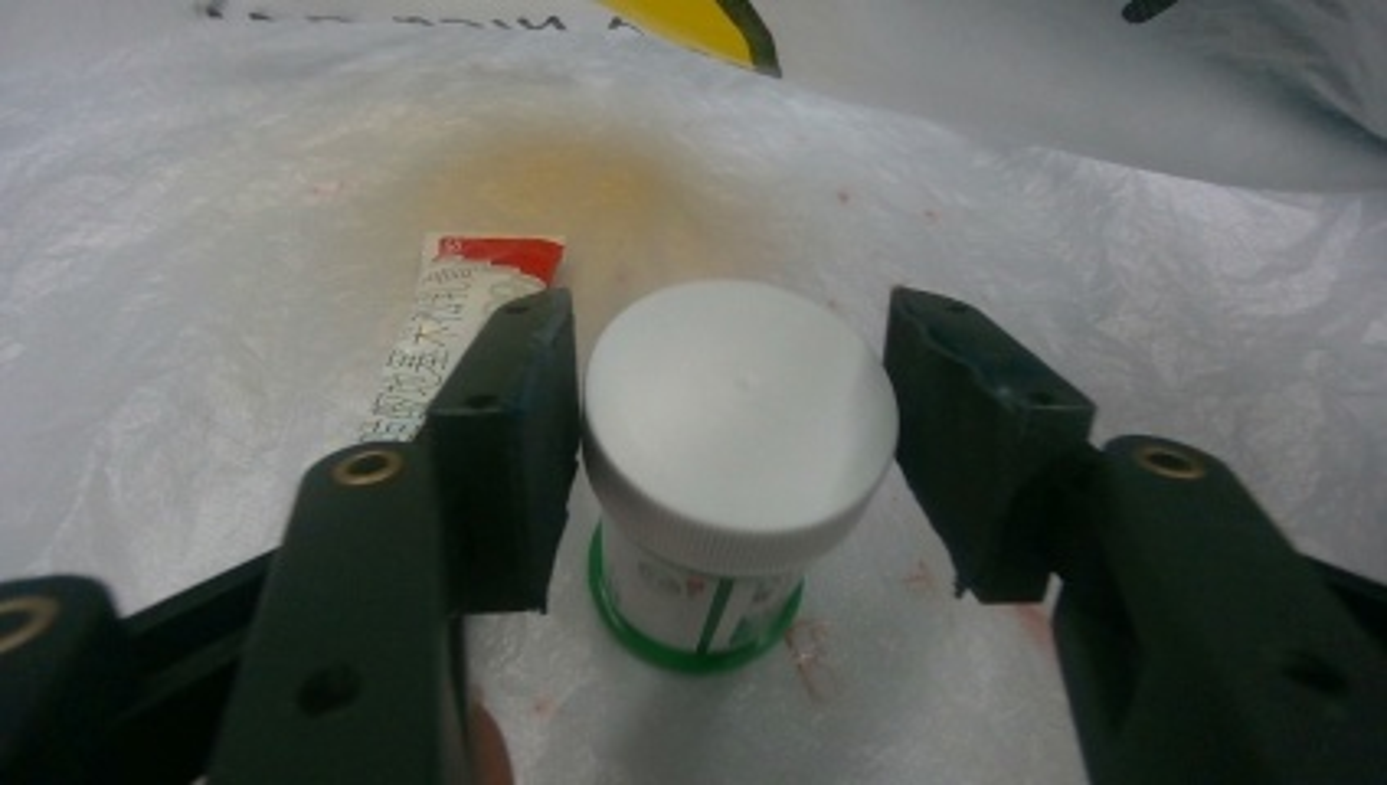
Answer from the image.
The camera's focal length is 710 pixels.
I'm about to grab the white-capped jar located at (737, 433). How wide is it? About 3.2 cm, judging by the image.
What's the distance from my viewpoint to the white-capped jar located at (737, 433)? I'd say 7.8 cm.
